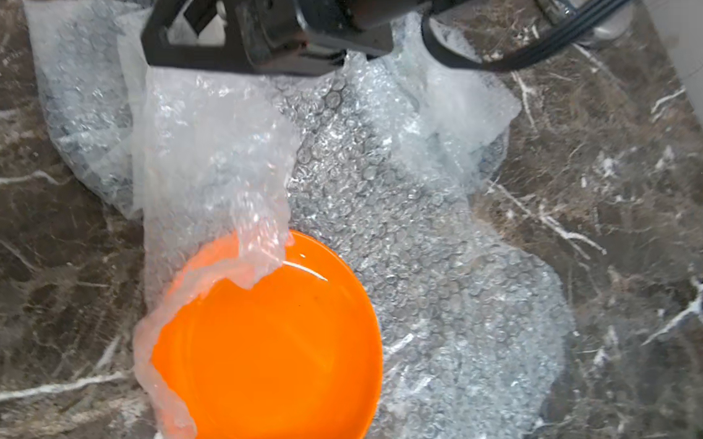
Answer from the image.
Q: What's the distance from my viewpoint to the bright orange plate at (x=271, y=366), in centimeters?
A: 26.0
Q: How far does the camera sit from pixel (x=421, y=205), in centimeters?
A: 36.5
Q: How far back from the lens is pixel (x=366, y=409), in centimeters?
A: 27.3
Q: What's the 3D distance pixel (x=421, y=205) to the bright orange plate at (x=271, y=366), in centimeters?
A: 17.9
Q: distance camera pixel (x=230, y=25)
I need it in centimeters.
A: 14.9
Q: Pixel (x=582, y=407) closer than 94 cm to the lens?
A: yes
